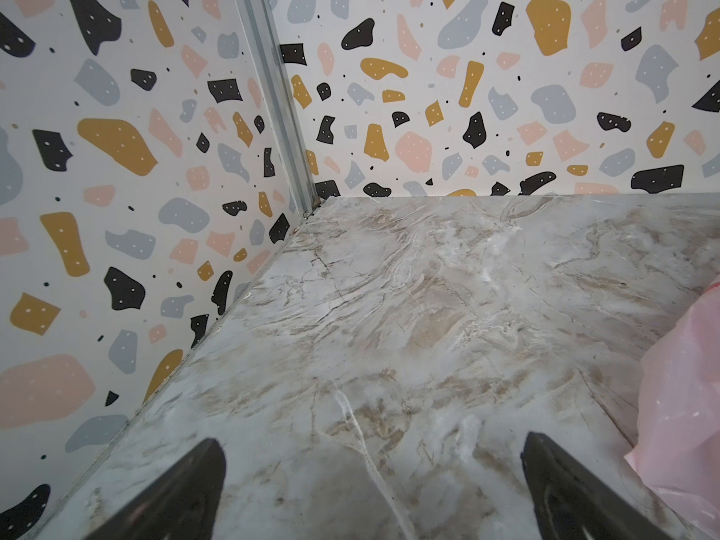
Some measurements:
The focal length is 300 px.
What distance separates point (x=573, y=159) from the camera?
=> 40.3 centimetres
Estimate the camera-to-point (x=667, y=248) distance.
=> 28.3 centimetres
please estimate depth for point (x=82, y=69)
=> 27.7 centimetres
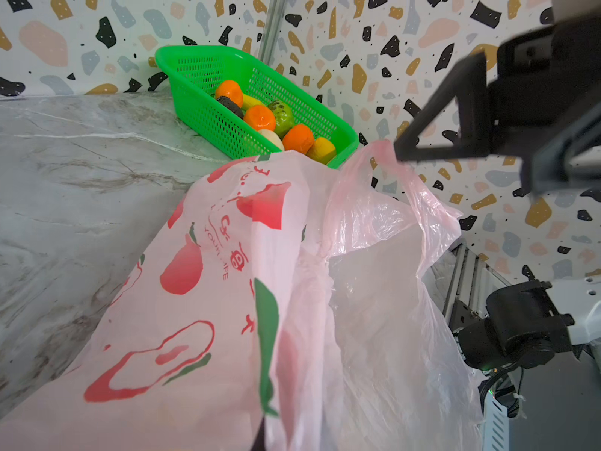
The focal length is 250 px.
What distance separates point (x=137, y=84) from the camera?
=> 52.9 centimetres
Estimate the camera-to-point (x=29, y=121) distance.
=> 35.7 centimetres
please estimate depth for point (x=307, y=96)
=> 59.0 centimetres
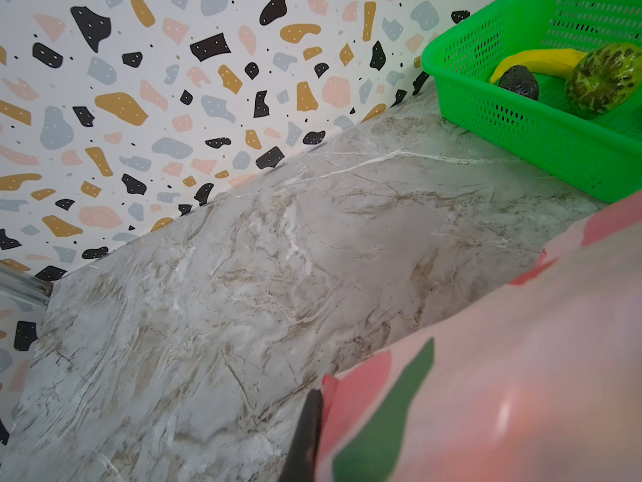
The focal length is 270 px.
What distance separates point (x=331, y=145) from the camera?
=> 51.5 centimetres
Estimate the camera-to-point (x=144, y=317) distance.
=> 41.3 centimetres
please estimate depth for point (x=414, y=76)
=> 54.9 centimetres
